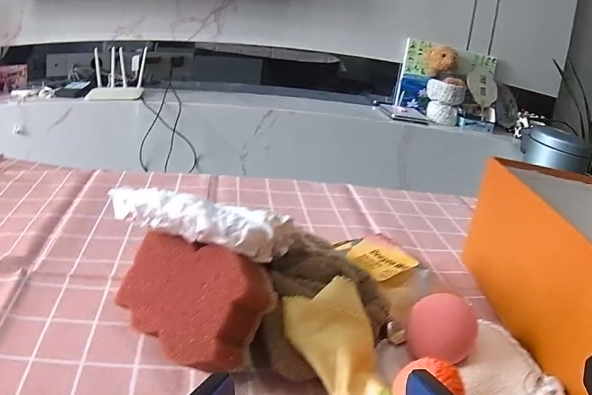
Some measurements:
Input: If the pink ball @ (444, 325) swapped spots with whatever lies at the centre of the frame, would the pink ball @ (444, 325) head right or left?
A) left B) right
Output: A
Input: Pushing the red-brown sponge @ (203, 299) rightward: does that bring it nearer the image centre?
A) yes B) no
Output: A
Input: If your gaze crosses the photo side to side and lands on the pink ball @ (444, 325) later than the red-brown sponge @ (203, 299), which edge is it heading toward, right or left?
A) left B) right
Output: B
